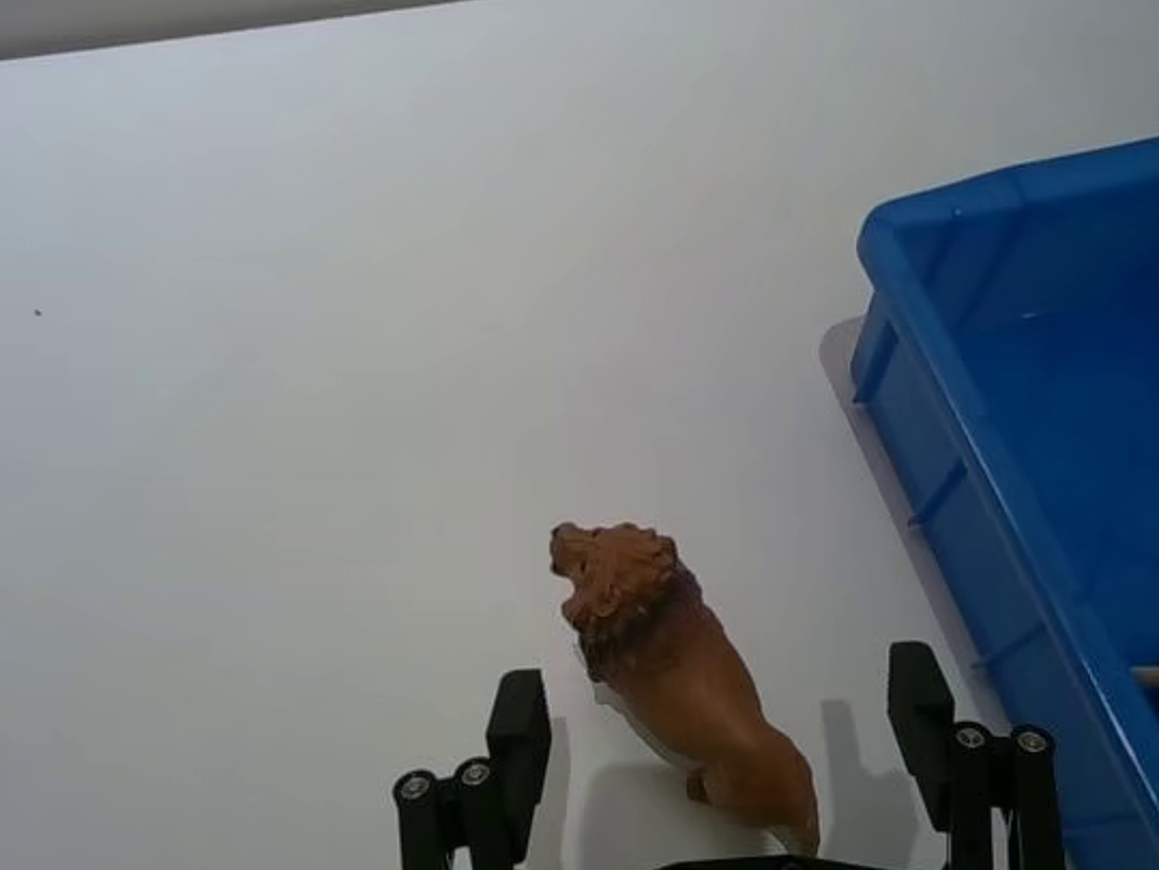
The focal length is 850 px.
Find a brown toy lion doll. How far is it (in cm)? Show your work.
Location: (677, 679)
Edge pixels: (578, 526), (761, 830)
Apparent size = √((761 − 578)² + (830 − 526)²) = 355 px
True size ≈ 8.3 cm
Distance from the camera = focal length × true size / apparent size = 850 × 8.3 / 355 = 19.9 cm
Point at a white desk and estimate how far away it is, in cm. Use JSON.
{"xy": [280, 327], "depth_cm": 29.6}
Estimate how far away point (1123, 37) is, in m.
0.401
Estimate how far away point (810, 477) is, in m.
0.279
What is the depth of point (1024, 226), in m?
0.254
